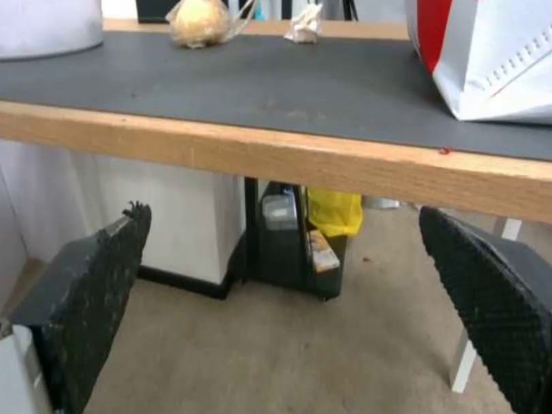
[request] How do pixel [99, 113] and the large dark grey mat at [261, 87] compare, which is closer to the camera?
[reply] pixel [99, 113]
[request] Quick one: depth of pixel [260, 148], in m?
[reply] 0.243 m
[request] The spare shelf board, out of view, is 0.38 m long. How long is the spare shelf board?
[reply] 0.38 m.
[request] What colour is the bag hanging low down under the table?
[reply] Bright yellow.
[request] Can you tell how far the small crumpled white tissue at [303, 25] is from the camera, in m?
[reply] 0.531 m
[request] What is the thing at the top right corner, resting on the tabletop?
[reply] It looks like a red and white bag or packet with a jagged seam.
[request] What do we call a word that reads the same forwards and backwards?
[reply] A word that reads the same both ways is called a palindrome.
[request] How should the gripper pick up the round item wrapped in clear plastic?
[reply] Gently, gripping around its middle.
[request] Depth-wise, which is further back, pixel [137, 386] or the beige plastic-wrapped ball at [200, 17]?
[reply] pixel [137, 386]
